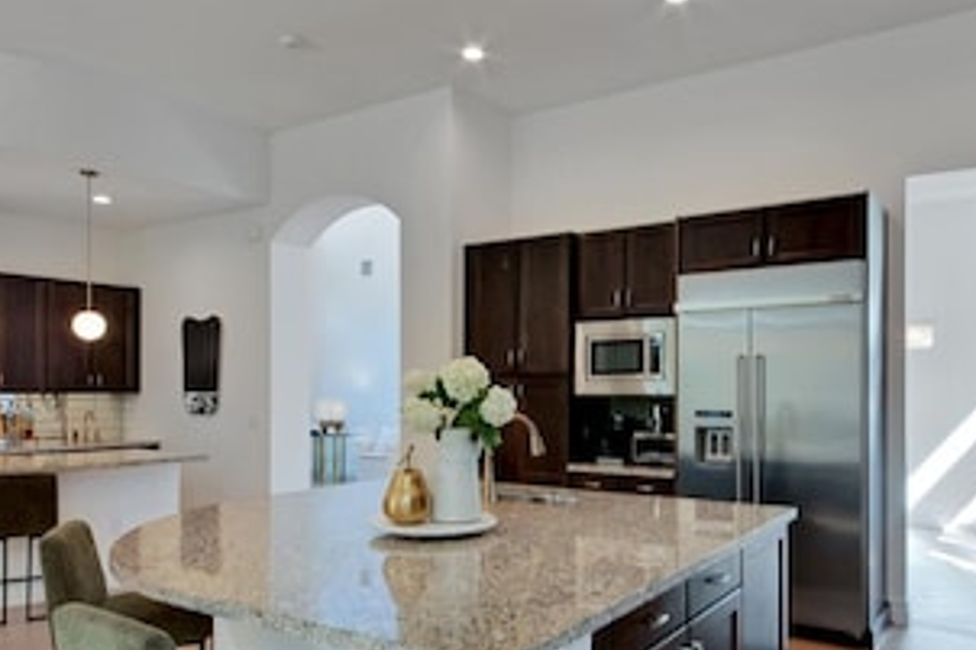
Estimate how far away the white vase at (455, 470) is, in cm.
271.1
